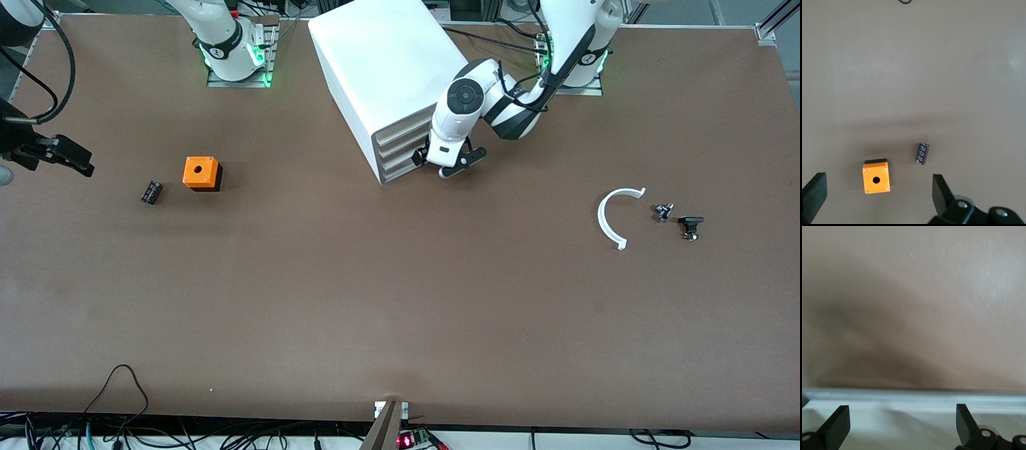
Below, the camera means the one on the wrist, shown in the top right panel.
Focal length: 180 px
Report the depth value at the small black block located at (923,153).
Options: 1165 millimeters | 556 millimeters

556 millimeters

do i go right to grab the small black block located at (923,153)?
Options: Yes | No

Yes

